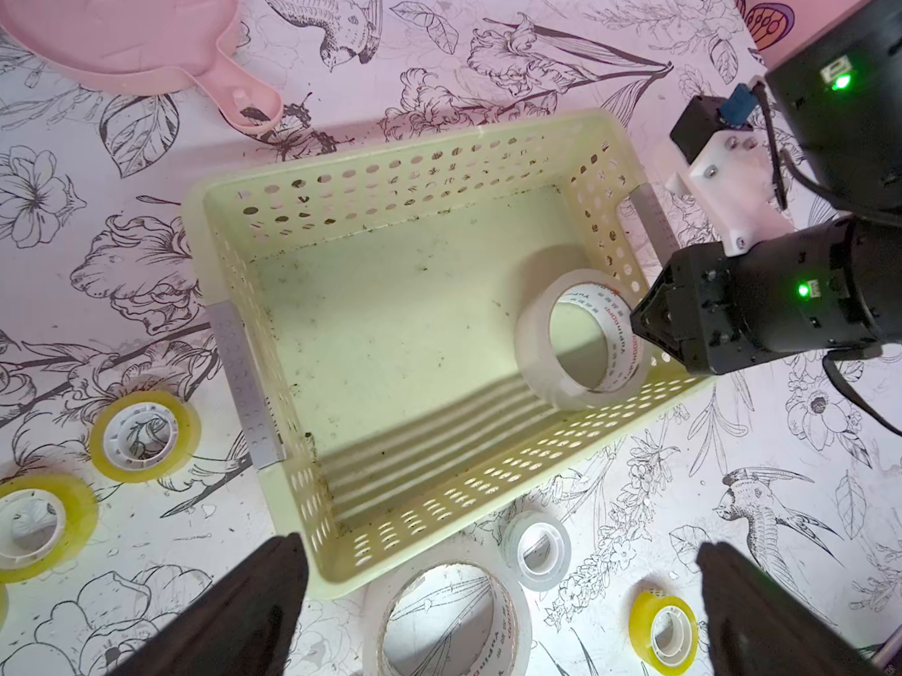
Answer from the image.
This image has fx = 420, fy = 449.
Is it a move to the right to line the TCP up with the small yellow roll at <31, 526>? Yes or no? No.
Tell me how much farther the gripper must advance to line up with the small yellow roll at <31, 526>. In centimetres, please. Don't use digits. Ten centimetres.
